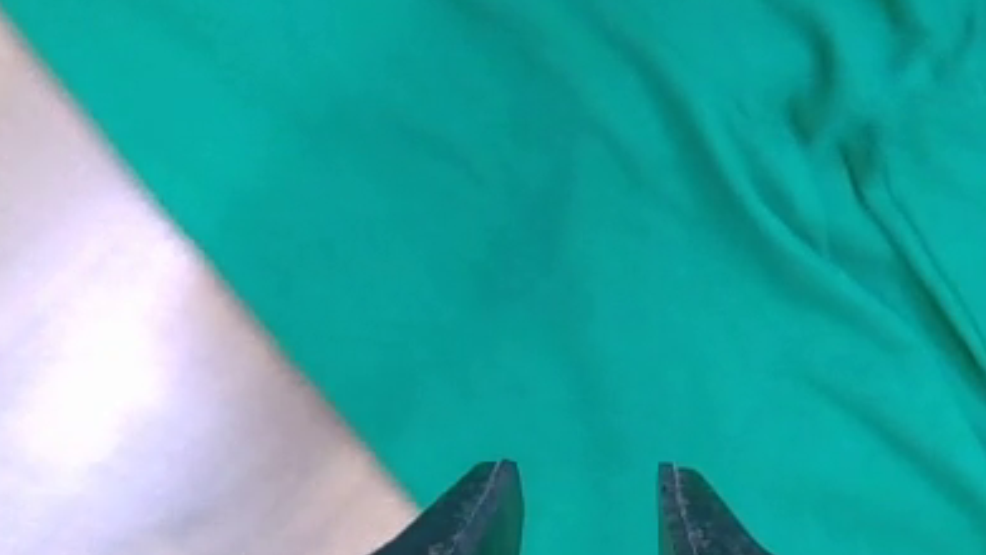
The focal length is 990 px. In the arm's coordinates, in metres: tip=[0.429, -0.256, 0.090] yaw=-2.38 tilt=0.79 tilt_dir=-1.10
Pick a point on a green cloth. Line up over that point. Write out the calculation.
Green cloth: at (714, 114)
Where the gripper would land: (512, 408)
Offset right in the image ~ 0.045 m
Offset up in the image ~ 0.062 m
Image right, in the arm's axes = (cos(yaw), sin(yaw)) = (cos(-2.38), sin(-2.38)) = (-0.724, -0.690)
Image up, in the arm's axes = (-sin(yaw), cos(yaw)) = (0.690, -0.724)
Move = offset right * image right + offset up * image up = 0.045 * (-0.724, -0.690) + 0.062 * (0.690, -0.724) = (0.010, -0.076) m
New position = tip + move = (0.429, -0.256) + (0.010, -0.076) = (0.439, -0.332) m
Distance to move = sqrt(0.010**2 + (-0.076)**2) = 0.077 m
Lined up before moving (within 0.02 m)? 0.077 >= 0.02, so no
